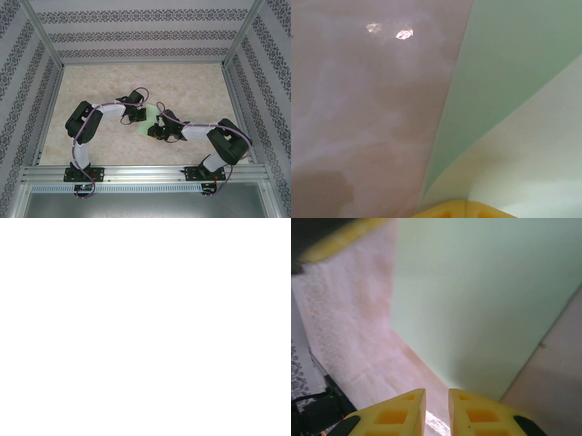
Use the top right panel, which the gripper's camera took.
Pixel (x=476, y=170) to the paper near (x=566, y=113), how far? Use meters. About 0.037m.
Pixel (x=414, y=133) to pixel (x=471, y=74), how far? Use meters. About 0.022m.
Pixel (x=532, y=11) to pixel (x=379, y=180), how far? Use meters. About 0.063m.
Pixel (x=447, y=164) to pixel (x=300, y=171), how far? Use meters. About 0.038m.
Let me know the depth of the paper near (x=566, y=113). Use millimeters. About 98mm.
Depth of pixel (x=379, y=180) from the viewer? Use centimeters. About 8.0cm.
